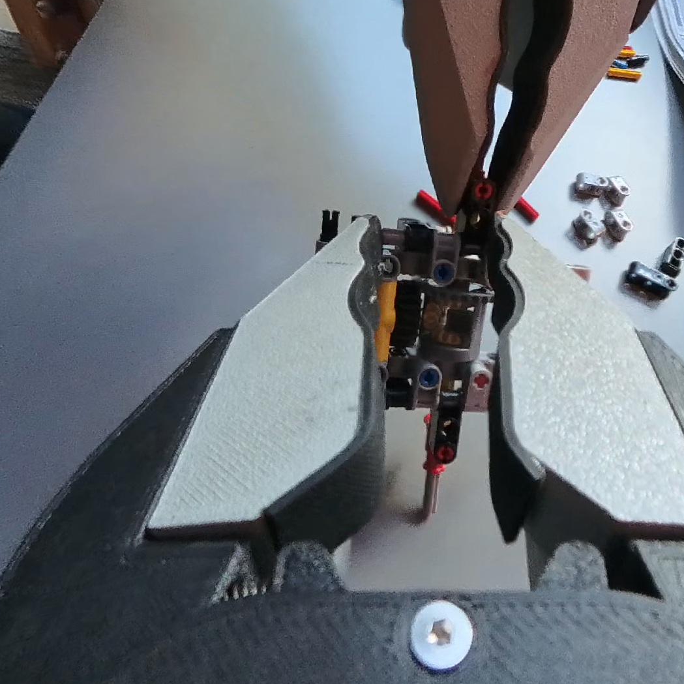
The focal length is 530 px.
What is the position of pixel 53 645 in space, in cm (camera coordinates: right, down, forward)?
(-2.7, 2.9, 6.3)

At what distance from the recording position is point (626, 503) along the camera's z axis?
63 mm

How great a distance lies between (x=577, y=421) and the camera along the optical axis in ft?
0.241

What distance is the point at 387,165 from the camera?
244 millimetres

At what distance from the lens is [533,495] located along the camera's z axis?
6.9cm

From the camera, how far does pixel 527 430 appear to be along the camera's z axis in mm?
74

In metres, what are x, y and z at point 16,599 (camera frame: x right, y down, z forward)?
(-0.033, 0.026, 0.068)

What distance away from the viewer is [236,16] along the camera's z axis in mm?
278

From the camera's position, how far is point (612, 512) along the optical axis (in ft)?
0.205

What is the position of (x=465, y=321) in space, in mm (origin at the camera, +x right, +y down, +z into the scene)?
(37, -6, 147)

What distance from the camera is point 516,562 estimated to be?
0.178 metres

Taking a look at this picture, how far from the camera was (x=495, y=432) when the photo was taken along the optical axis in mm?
80
